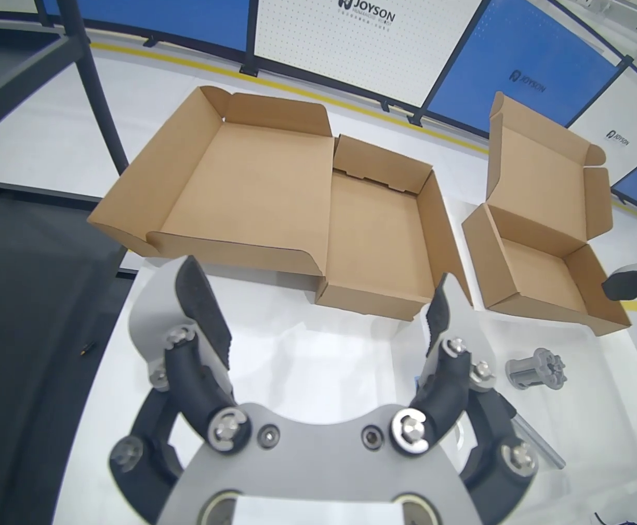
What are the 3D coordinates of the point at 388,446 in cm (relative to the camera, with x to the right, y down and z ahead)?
(1.7, 4.5, 5.8)

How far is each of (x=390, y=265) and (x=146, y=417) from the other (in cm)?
39.3

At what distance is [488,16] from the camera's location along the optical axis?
1.578 meters

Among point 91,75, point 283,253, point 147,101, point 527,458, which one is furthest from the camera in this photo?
point 147,101

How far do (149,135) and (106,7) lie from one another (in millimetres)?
1185

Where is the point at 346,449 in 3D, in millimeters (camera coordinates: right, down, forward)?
(7, 45, 58)

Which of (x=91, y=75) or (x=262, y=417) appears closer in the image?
(x=262, y=417)

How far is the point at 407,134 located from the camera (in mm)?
2077

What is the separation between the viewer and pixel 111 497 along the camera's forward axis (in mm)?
195

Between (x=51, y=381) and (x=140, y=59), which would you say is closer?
(x=51, y=381)

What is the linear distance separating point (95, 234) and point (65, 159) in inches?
38.51

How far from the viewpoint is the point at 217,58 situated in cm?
187.6

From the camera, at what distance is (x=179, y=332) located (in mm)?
79

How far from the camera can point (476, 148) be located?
2.318 metres

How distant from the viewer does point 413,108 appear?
219.1cm

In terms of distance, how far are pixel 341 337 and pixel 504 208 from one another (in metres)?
0.429

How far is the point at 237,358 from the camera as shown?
285 mm

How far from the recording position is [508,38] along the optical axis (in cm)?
167.5

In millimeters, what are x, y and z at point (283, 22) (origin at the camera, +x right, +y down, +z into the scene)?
(-241, -1653, 1625)

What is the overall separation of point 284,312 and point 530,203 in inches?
21.69

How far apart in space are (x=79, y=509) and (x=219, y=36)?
2433 mm

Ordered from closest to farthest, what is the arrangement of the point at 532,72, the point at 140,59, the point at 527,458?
the point at 527,458 < the point at 140,59 < the point at 532,72

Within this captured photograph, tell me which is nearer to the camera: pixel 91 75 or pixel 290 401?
pixel 290 401
